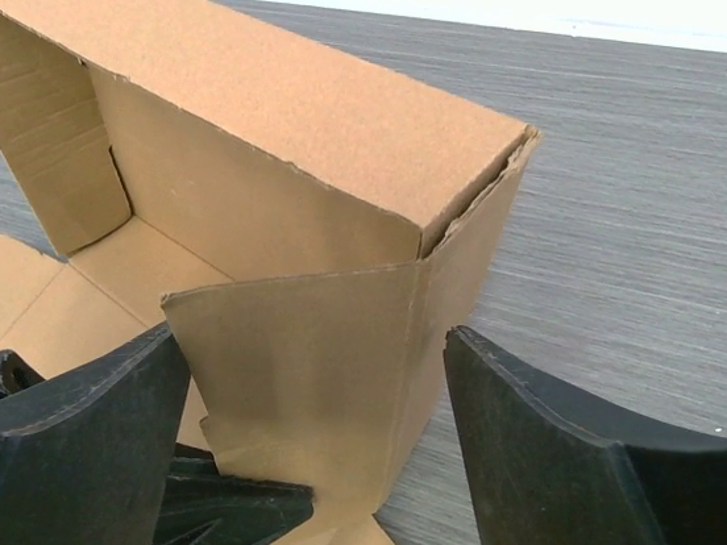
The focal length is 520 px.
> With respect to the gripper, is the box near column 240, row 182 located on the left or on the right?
left
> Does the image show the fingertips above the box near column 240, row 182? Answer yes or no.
no
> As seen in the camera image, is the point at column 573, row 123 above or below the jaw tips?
above
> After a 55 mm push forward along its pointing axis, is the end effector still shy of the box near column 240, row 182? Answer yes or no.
yes
